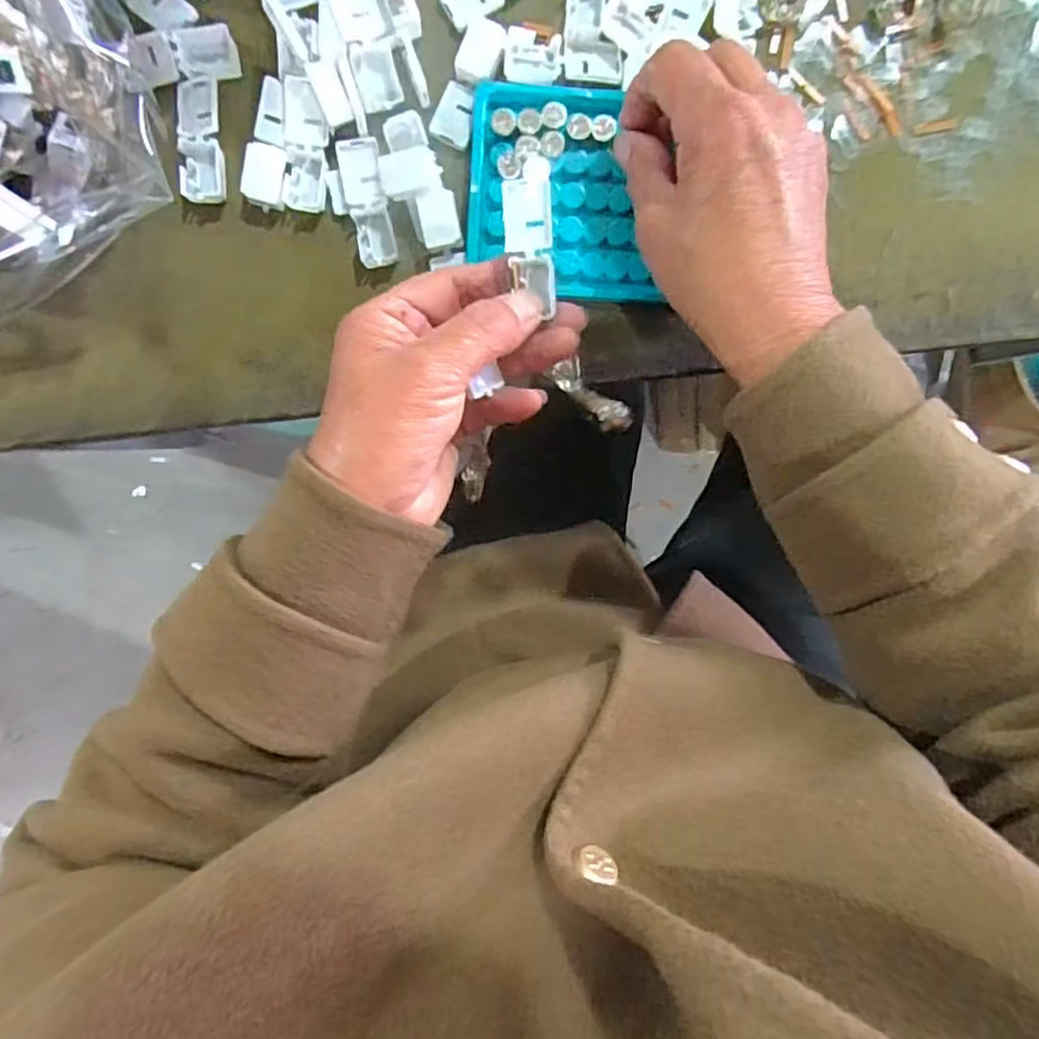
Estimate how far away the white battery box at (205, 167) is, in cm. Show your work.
Edge pixels: (202, 138), (202, 205)
True span: about 3.1 cm
Span in pixels = 205 - 138 = 67 px
Focal length: about 650 px
Distance from the camera = focal length * true span / span in pixels = 650 * 3.1 / 67 = 30.1 cm
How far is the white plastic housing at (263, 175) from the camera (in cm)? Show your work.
Edge pixels: (270, 144), (265, 210)
True span: about 3.1 cm
Span in pixels = sqrt((270 - 265)^2 + (210 - 144)^2) = 66 px
Distance from the camera = focal length * true span / span in pixels = 650 * 3.1 / 66 = 30.5 cm
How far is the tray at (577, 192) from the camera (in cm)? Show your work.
Edge pixels: (564, 86), (564, 299)
True span: about 10.1 cm
Span in pixels = 299 - 86 = 213 px
Distance from the camera = focal length * true span / span in pixels = 650 * 10.1 / 213 = 30.8 cm
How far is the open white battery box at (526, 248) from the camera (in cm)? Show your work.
Edge pixels: (536, 155), (543, 320)
True span: about 6.7 cm
Span in pixels = sqrt((543 - 536)^2 + (320 - 155)^2) = 165 px
Distance from the camera = focal length * true span / span in pixels = 650 * 6.7 / 165 = 26.4 cm
